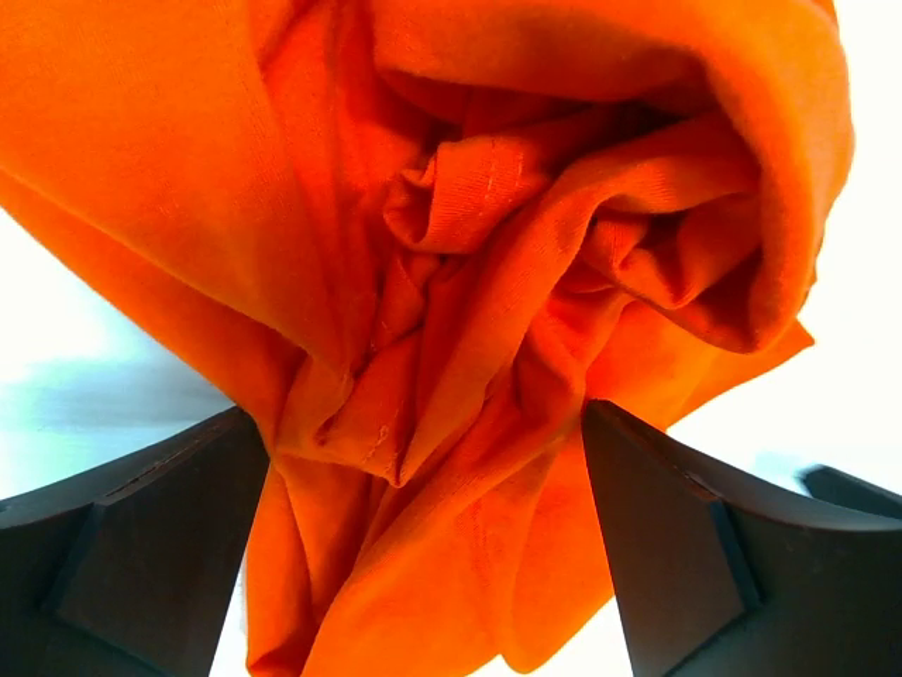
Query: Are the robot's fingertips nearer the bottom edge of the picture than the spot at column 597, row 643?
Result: No
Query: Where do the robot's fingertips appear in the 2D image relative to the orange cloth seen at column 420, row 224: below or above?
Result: Below
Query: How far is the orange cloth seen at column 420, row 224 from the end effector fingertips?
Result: Approx. 2.3 inches
